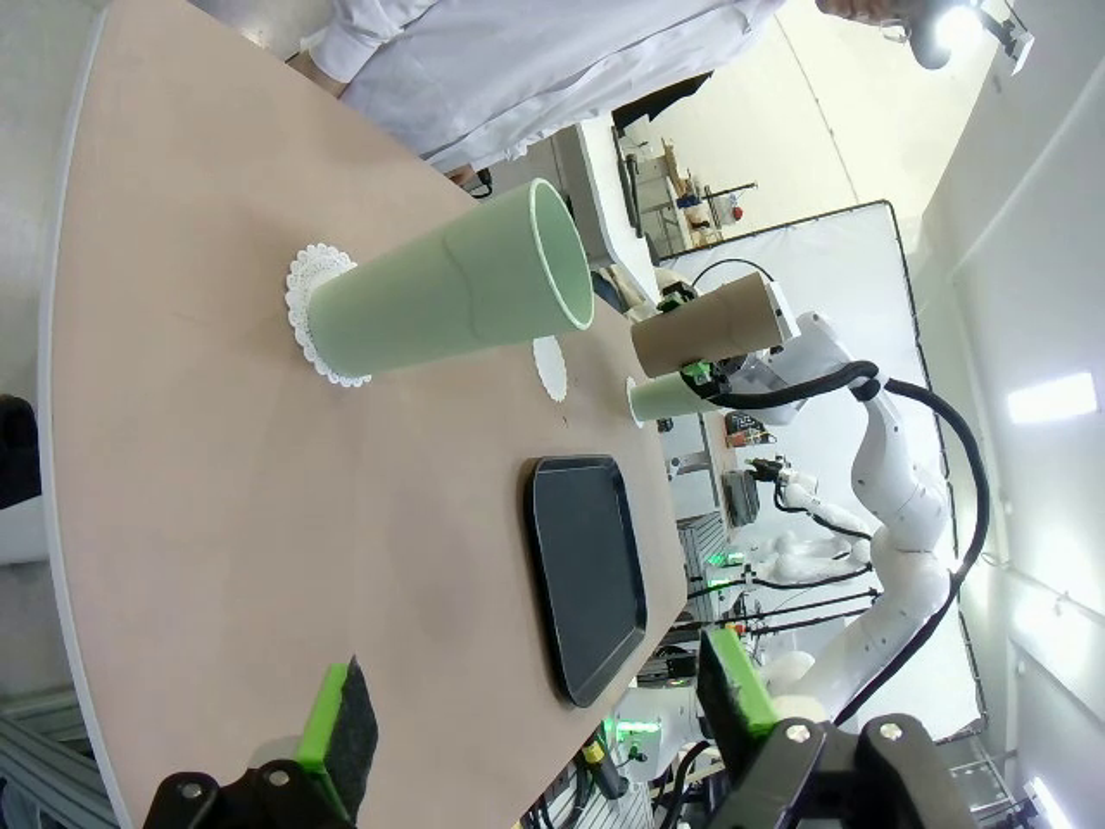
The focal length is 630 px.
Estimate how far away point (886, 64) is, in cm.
419.1
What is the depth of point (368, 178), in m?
0.460
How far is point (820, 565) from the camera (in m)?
2.414
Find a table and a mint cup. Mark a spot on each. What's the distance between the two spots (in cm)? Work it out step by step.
Table: at (259, 518), depth ≈ 29.8 cm
Mint cup: at (453, 289), depth ≈ 31.9 cm
Gap across the image ≈ 15.5 cm
Depth gap = 31.9 - 29.8 = 2.1 cm
Distance = √(gap across the image² + depth gap²) = √(15.5² + 2.1²) = 15.6 cm
